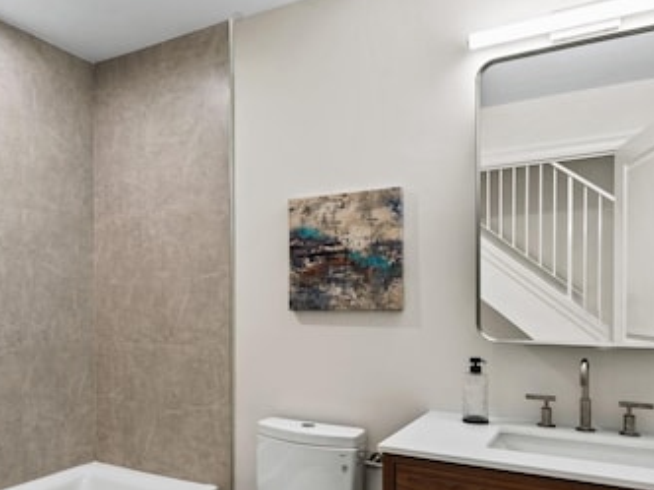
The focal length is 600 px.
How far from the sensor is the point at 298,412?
7.80 ft

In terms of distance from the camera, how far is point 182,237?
8.68 ft

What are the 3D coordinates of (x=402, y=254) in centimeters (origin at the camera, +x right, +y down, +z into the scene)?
(26, 4, 227)

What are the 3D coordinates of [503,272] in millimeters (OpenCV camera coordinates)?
(552, 97, 2080)

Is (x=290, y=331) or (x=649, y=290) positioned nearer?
(x=649, y=290)

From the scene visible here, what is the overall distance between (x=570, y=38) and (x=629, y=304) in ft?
2.70

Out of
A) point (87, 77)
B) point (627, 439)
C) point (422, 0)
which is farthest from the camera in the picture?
point (87, 77)

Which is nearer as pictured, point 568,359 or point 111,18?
point 568,359

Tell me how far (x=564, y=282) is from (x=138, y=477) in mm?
1917

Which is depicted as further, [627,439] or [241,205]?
[241,205]

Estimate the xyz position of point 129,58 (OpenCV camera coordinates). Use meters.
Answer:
(-0.95, -0.89, 2.85)

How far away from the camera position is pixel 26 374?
2.41m

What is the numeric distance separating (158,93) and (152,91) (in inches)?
1.5

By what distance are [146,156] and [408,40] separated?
48.9 inches

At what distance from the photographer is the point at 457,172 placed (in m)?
2.21

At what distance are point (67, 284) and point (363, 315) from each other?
1.39 m

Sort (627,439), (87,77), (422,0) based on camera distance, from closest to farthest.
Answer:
(627,439) < (422,0) < (87,77)

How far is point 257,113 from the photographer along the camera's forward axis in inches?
101

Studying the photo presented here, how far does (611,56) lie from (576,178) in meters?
0.36

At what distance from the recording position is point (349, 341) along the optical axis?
2.32 meters

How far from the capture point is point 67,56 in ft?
9.10

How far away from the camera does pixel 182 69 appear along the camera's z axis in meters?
2.73

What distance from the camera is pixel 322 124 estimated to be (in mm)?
2445
